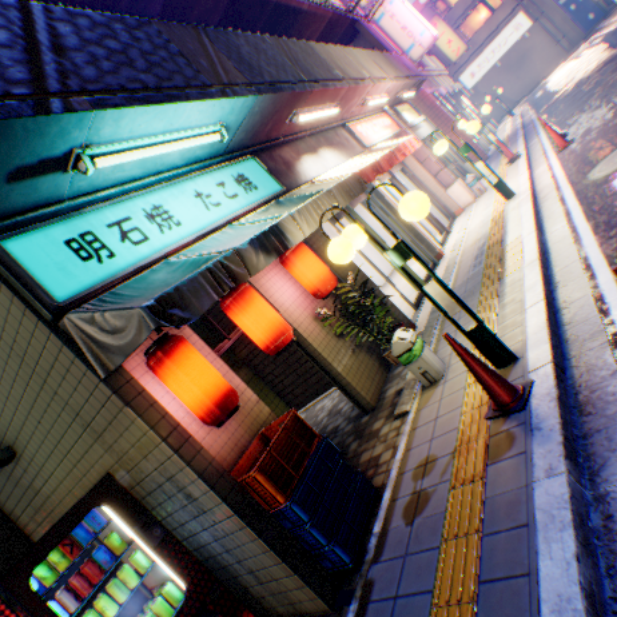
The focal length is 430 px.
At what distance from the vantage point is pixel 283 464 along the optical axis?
12.5 feet

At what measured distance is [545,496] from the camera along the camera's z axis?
2.85 meters

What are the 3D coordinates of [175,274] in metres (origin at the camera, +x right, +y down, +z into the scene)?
(-1.28, -0.31, 3.97)

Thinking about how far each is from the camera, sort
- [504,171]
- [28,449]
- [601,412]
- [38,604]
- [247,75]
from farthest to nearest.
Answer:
[504,171] → [247,75] → [28,449] → [601,412] → [38,604]

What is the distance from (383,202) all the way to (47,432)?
358 inches

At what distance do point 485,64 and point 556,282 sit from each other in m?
42.5

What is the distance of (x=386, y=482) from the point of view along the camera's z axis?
444 centimetres

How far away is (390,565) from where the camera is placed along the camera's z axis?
334 cm

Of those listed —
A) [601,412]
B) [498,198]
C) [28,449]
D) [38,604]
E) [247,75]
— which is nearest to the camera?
[38,604]

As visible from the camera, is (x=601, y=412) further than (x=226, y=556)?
No

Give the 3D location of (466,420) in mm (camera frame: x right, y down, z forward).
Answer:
(1496, 1092, 4261)

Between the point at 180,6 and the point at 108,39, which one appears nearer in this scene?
the point at 108,39

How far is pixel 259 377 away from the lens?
9.62 metres

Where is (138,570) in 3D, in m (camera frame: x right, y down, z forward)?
(-1.61, 2.47, 3.74)

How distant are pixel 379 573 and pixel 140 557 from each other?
2.04m

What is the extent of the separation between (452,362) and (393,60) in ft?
41.5

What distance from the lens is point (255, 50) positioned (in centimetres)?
661

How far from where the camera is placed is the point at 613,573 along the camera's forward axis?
2.38 m

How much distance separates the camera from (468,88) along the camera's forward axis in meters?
41.9

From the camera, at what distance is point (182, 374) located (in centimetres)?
375

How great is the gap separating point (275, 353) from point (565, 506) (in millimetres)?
3075

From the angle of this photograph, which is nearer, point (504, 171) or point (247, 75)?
point (247, 75)

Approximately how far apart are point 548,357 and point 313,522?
2599 mm
